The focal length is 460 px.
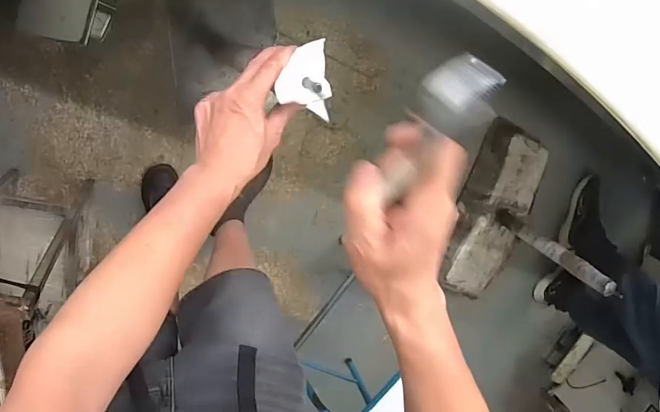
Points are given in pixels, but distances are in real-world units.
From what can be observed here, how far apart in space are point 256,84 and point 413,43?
0.919 metres

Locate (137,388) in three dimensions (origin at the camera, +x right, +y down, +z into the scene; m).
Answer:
(-0.224, 0.229, 0.490)

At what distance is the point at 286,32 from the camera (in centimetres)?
108.8

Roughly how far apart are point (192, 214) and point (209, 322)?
1.313 feet

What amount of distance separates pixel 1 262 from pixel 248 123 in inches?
32.32

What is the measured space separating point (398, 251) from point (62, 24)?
2.781 feet

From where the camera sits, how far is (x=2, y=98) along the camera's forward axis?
89.3cm

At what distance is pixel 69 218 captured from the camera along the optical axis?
2.741 ft

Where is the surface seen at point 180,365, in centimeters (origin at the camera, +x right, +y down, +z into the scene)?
(-21.0, 23.9, 61.6)

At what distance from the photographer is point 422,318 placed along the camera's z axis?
32.6 centimetres

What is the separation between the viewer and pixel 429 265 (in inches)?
12.05

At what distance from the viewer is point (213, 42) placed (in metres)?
1.037

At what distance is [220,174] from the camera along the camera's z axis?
403 millimetres

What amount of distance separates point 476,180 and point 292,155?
591mm

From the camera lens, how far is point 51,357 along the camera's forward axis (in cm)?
24.8

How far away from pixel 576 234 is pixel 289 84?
1570mm

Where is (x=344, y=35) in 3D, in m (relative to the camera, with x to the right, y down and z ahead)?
(0.050, -0.444, 1.146)

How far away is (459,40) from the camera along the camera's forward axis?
122.7cm
